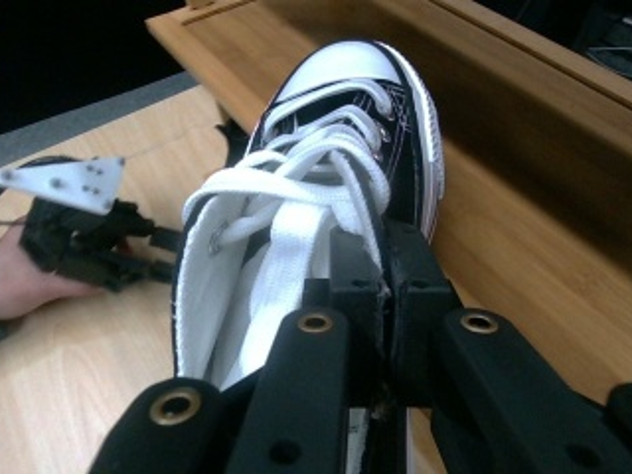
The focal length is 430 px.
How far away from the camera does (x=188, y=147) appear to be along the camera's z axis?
538mm

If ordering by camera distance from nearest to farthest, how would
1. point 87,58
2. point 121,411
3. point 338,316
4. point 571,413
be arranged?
point 571,413 → point 338,316 → point 121,411 → point 87,58

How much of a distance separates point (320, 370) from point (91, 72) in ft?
4.199

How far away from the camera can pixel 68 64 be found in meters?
1.066

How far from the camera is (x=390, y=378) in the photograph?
0.085 metres

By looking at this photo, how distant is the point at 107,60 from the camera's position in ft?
3.666

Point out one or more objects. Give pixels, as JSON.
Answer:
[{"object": "collar", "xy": [202, 289]}]

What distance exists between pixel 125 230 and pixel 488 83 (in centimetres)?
33.0

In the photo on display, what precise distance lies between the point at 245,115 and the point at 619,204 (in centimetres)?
22.2

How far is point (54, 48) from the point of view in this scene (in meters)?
1.024

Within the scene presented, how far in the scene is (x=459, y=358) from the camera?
0.213ft

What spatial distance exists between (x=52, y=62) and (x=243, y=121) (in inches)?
40.51

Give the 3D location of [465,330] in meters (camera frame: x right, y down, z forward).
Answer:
(0.024, 0.015, 0.069)

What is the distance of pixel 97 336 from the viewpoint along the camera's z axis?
39.5 centimetres

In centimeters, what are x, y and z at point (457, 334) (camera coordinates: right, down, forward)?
(2.3, 1.6, 6.8)

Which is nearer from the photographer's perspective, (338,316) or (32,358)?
(338,316)

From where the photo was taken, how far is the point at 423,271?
0.085m

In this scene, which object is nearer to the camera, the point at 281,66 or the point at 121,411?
the point at 281,66
